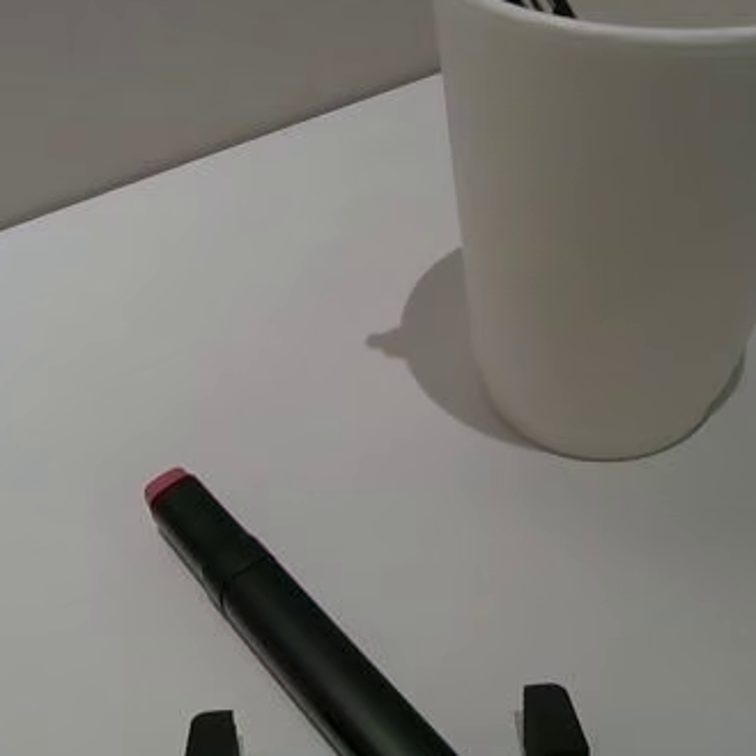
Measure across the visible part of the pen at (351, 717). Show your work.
Actual size ≈ 1.5 cm
Endpoints: (327, 739), (389, 685)
Size in the image = √((389 − 327)² + (739 − 685)²) = 82 px
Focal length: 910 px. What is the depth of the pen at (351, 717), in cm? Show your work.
Distance = focal length × actual size / size in the image = 910 × 1.5 / 82 = 16.6 cm
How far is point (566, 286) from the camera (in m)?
0.18
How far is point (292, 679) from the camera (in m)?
0.18
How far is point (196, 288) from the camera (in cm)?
28.0
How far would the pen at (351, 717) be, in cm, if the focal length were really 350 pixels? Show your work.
Distance = focal length × actual size / size in the image = 350 × 1.5 / 82 = 6.4 cm
